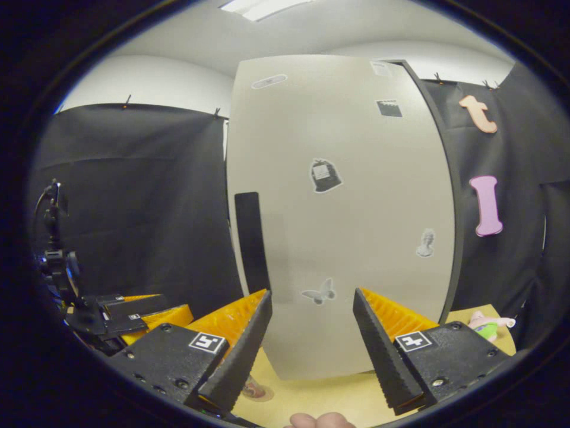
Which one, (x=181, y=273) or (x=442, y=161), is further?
(x=181, y=273)

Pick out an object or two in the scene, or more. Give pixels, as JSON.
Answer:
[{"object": "handle", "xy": [252, 238]}]

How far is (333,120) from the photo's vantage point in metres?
0.264

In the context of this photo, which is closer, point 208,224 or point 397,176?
point 397,176

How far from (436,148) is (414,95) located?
133 millimetres

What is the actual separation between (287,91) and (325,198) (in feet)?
0.751

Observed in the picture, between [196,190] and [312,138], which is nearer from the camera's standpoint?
[312,138]

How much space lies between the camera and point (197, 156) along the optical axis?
1.020 m

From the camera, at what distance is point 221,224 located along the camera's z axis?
1095mm

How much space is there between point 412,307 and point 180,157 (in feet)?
4.313

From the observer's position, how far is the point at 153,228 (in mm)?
964

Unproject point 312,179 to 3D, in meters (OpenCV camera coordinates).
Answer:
(0.040, -0.057, 0.272)

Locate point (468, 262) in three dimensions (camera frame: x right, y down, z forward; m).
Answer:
(0.790, 0.239, 0.506)

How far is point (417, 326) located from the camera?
0.074 meters

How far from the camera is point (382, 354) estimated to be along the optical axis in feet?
0.212

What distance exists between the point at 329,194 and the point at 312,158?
0.068m

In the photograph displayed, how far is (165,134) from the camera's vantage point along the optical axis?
983 millimetres

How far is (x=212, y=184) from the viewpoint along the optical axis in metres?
1.064
